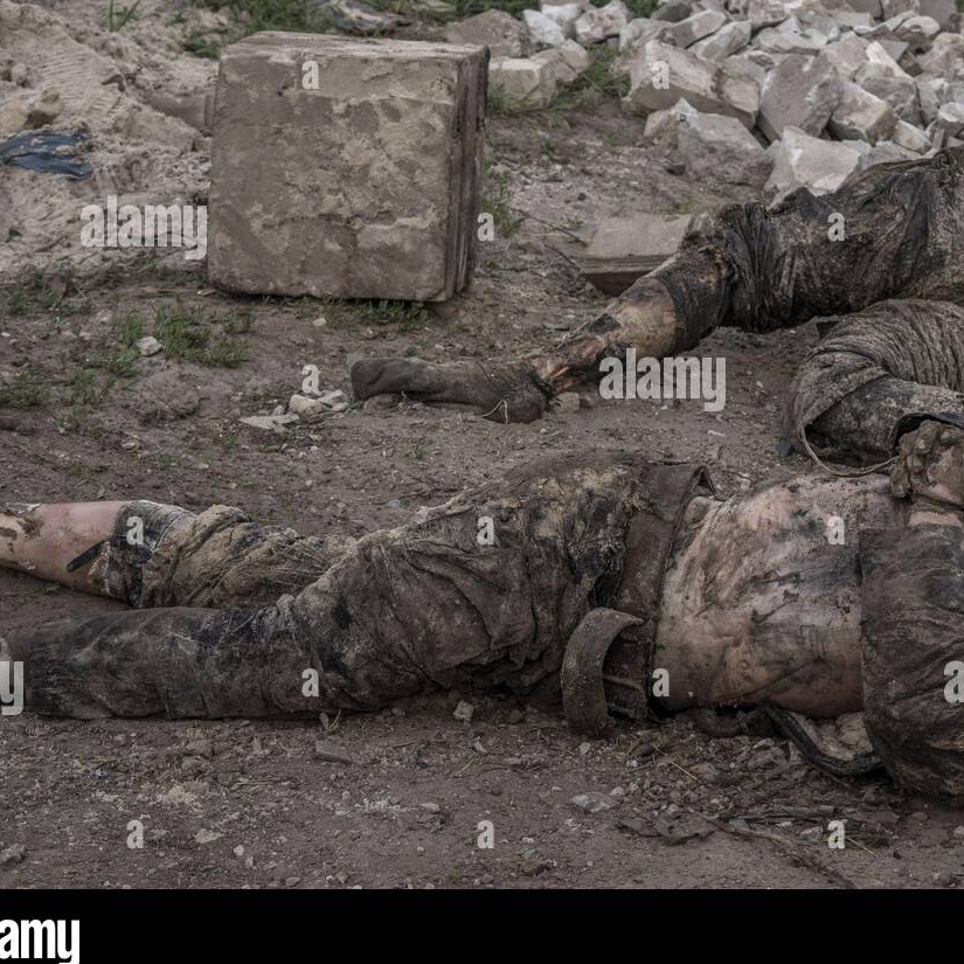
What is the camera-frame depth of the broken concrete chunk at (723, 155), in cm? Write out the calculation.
Opposite edges: (675, 154), (770, 155)
Real size across the view ≈ 37.9 cm
Apparent size = √((770 - 675)² + (155 - 154)²) = 95 px
Focal length ≈ 1660 px
Distance from the camera = focal length · real size / apparent size = 1660 · 37.9 / 95 = 662.3 cm
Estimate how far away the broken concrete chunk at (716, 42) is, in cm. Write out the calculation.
Opposite edges: (698, 57), (750, 23)
Real size across the view ≈ 27.0 cm
Apparent size = √((750 - 698)² + (57 - 23)²) = 62 px
Distance from the camera = focal length · real size / apparent size = 1660 · 27.0 / 62 = 722.9 cm
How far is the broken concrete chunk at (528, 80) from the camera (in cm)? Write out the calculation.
Opposite edges: (488, 87), (560, 87)
Real size across the view ≈ 29.9 cm
Apparent size = 560 - 488 = 72 px
Distance from the camera = focal length · real size / apparent size = 1660 · 29.9 / 72 = 689.4 cm
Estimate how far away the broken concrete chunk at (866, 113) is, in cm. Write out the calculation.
Opposite edges: (835, 107), (893, 128)
Real size across the view ≈ 24.9 cm
Apparent size = √((893 - 835)² + (128 - 107)²) = 62 px
Distance from the camera = focal length · real size / apparent size = 1660 · 24.9 / 62 = 666.7 cm
